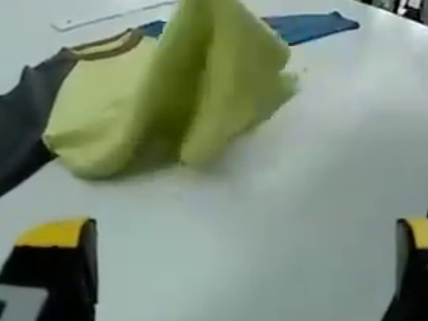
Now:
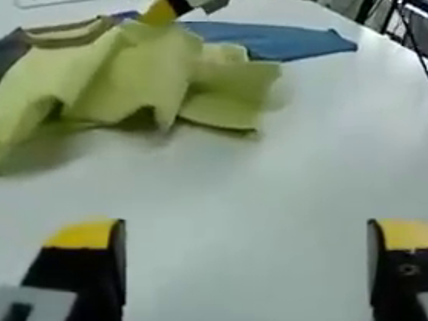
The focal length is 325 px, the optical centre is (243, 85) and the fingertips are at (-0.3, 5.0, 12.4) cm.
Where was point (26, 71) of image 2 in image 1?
[78, 82]
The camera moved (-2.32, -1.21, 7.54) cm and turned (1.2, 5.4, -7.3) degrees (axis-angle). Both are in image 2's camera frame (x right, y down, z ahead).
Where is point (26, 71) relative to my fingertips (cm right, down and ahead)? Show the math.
Same point in image 1: (78, 82)
Lens distortion: too large to triangulate
Depth by eye ≈ 25.7 cm
Right of the camera ≈ -20.4 cm
Down from the camera ≈ -1.3 cm
From the fingertips = (right, down, depth) - fingertips = (-20.4, -1.3, 25.7) - (-0.3, 5.0, 12.4) = (-20.1, -6.3, 13.3) cm
Would the fingertips close on that exact spot? no
